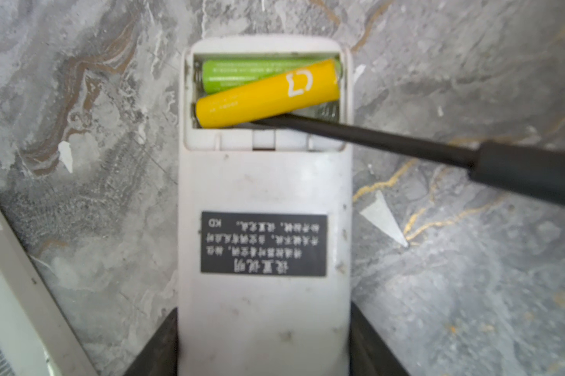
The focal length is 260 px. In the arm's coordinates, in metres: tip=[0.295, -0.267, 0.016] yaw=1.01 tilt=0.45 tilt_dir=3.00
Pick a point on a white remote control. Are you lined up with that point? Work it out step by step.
White remote control: at (264, 188)
Going straight down, the gripper lands at: (259, 322)
Gap right in the image: about 0.004 m
Gap up in the image: about 0.048 m
Image right, in the arm's axes = (cos(yaw), sin(yaw)) = (cos(1.01), sin(1.01)) = (0.532, 0.847)
Image up, in the arm's axes = (-sin(yaw), cos(yaw)) = (-0.847, 0.532)
Move = gap right * image right + gap up * image up = 0.004 * (0.532, 0.847) + 0.048 * (-0.847, 0.532) = (-0.039, 0.029) m
New position = tip + move = (0.295, -0.267) + (-0.039, 0.029) = (0.256, -0.238) m
Length of the move = sqrt((-0.039)^2 + 0.029^2) = 0.049 m
Lined up (within 0.02 m)? 0.049 >= 0.02, so no
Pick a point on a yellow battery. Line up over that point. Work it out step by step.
Yellow battery: at (267, 98)
Going straight down, the gripper lands at: (259, 322)
Gap right in the image: about 0.006 m
Gap up in the image: about 0.071 m
Image right, in the arm's axes = (cos(yaw), sin(yaw)) = (cos(1.01), sin(1.01)) = (0.532, 0.847)
Image up, in the arm's axes = (-sin(yaw), cos(yaw)) = (-0.847, 0.532)
Move = gap right * image right + gap up * image up = 0.006 * (0.532, 0.847) + 0.071 * (-0.847, 0.532) = (-0.057, 0.043) m
New position = tip + move = (0.295, -0.267) + (-0.057, 0.043) = (0.238, -0.224) m
Length of the move = sqrt((-0.057)^2 + 0.043^2) = 0.071 m
Lined up already (within 0.02 m)? 0.071 >= 0.02, so no
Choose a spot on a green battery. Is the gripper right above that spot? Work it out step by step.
Green battery: at (239, 72)
Going straight down, the gripper lands at: (259, 322)
Gap right in the image: about -0.004 m
Gap up in the image: about 0.080 m
Image right, in the arm's axes = (cos(yaw), sin(yaw)) = (cos(1.01), sin(1.01)) = (0.532, 0.847)
Image up, in the arm's axes = (-sin(yaw), cos(yaw)) = (-0.847, 0.532)
Move = gap right * image right + gap up * image up = -0.004 * (0.532, 0.847) + 0.080 * (-0.847, 0.532) = (-0.070, 0.039) m
New position = tip + move = (0.295, -0.267) + (-0.070, 0.039) = (0.225, -0.228) m
Length of the move = sqrt((-0.070)^2 + 0.039^2) = 0.080 m
Lined up (within 0.02 m)? 0.080 >= 0.02, so no
